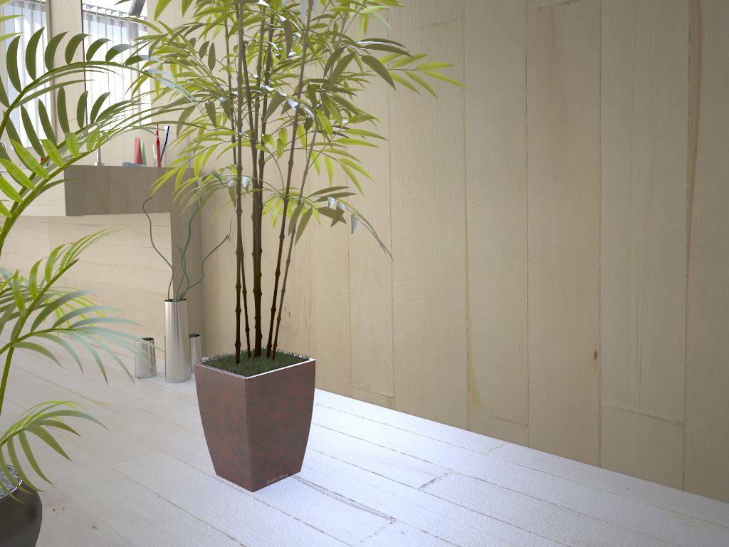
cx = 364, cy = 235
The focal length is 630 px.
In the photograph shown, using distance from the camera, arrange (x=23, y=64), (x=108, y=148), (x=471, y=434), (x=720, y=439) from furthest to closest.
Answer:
1. (x=23, y=64)
2. (x=108, y=148)
3. (x=471, y=434)
4. (x=720, y=439)

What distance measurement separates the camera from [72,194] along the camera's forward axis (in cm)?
219

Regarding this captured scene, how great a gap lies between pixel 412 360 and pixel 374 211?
0.46 metres

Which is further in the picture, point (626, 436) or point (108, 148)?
point (108, 148)

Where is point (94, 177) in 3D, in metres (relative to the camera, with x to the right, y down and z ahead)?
(-0.96, -0.21, 2.24)

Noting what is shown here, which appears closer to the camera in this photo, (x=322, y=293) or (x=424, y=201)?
(x=424, y=201)

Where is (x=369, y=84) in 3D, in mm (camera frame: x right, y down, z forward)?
(16, -456, 1899)

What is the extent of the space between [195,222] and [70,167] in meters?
0.53

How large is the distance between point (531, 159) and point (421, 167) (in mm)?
340

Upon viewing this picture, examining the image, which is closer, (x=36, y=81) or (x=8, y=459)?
(x=36, y=81)

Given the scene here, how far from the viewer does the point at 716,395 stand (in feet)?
4.27

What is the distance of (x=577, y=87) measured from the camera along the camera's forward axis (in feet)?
4.80

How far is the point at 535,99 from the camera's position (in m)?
1.54

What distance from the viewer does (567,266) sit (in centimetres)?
151

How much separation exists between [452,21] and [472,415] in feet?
3.49

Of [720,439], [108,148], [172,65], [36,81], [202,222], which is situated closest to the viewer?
[36,81]

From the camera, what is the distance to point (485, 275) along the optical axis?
1661 mm

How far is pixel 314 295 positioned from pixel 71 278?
1.63m

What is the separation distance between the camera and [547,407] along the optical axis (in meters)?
1.56

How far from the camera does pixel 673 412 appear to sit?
53.5 inches

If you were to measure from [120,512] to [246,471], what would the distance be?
0.26 m

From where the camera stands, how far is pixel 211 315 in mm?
2546

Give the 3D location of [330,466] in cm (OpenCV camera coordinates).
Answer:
(-8, 55, 151)
